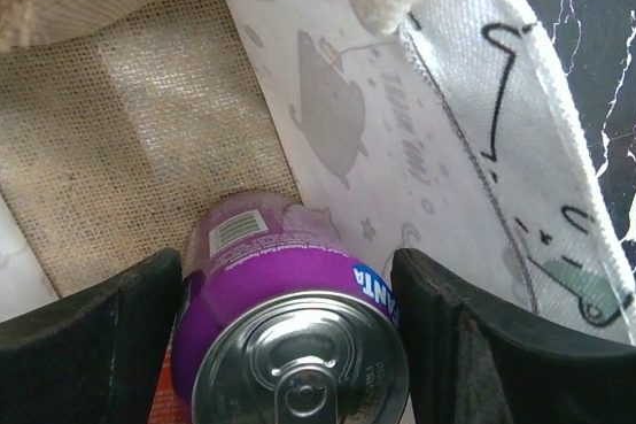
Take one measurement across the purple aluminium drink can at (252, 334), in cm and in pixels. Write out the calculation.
True size ≈ 5.5 cm
Edges: (175, 334), (397, 334)
Size in the image = 397 - 175 = 222 px
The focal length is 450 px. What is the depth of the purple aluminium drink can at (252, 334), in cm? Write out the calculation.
Depth = focal length * true size / size in the image = 450 * 5.5 / 222 = 11.1 cm
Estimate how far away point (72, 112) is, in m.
0.187
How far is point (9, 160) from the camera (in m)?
0.184
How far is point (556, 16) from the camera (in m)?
0.230
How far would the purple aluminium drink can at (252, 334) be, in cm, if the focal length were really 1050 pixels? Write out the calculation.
Depth = focal length * true size / size in the image = 1050 * 5.5 / 222 = 26.0 cm
